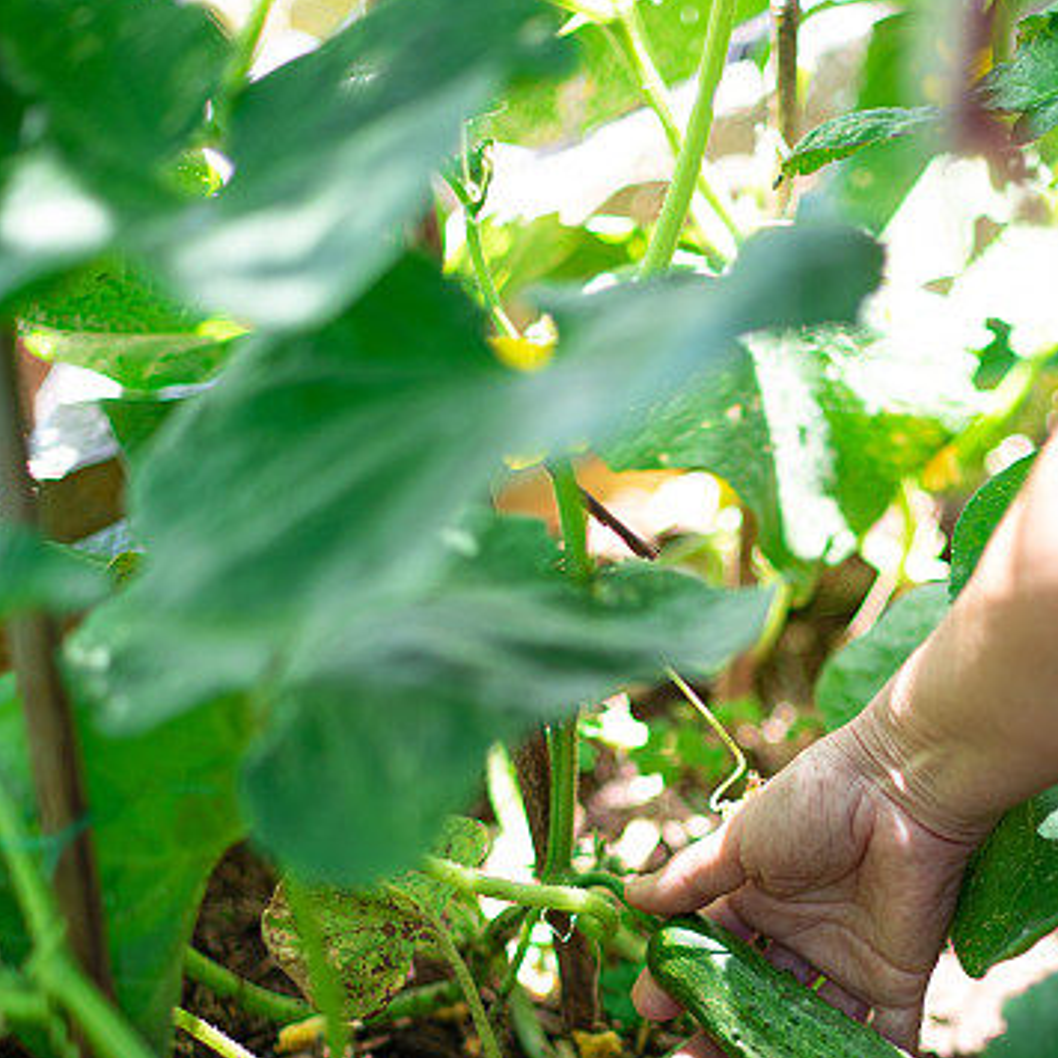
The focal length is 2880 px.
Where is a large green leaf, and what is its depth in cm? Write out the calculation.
Position in the image: (393, 462)
Edge pixels: (72, 646), (857, 236)
Apparent span = √((857 - 72)² + (646 - 236)²) = 886 px
Actual span ≈ 25.0 cm
Distance from the camera = focal length · actual span / apparent span = 2880 · 25.0 / 886 = 81.3 cm
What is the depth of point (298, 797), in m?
0.843
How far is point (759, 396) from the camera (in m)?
1.266
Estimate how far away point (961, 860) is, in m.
1.286
